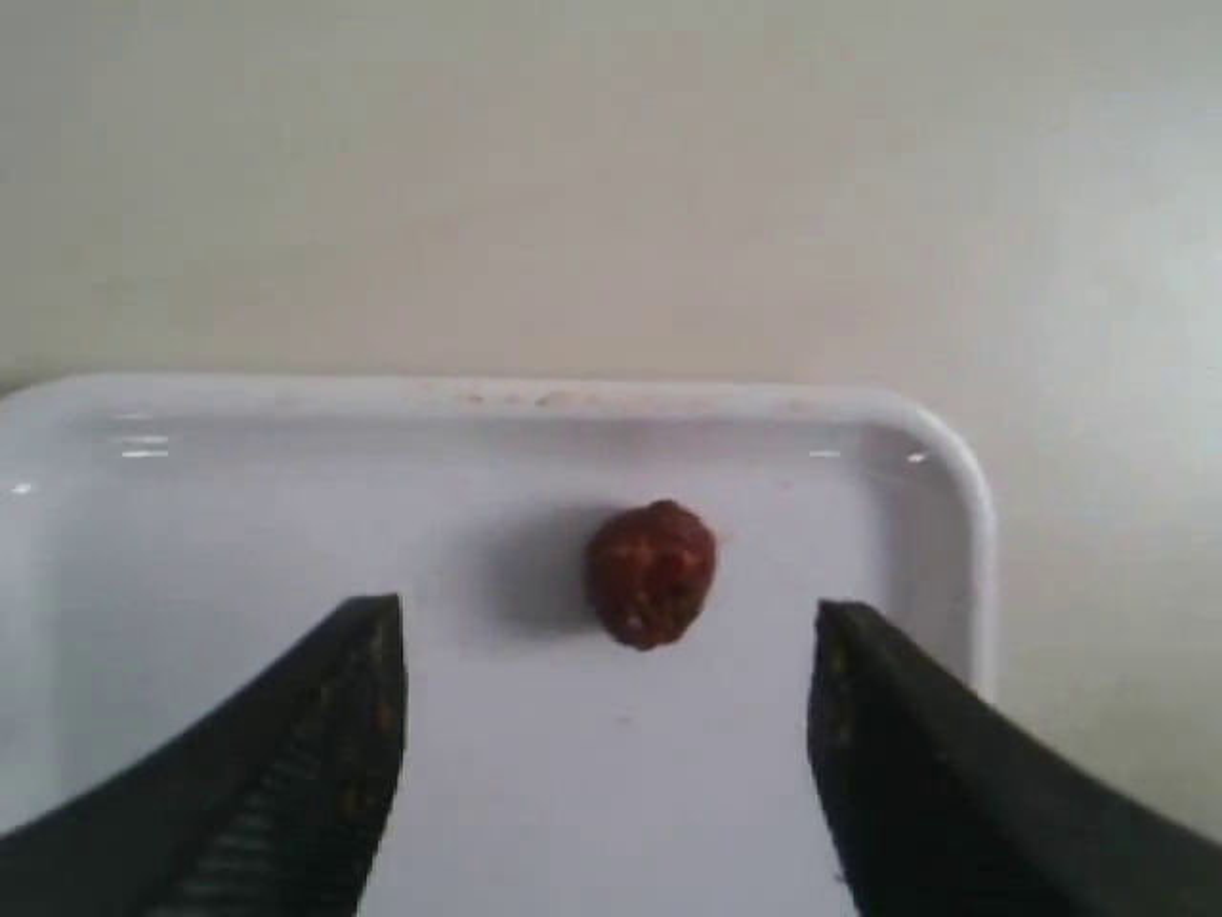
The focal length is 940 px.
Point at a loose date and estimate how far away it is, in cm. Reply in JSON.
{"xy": [653, 574], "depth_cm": 16.3}
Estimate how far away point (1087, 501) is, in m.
0.211
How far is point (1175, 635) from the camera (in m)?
0.220
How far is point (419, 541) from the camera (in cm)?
17.0
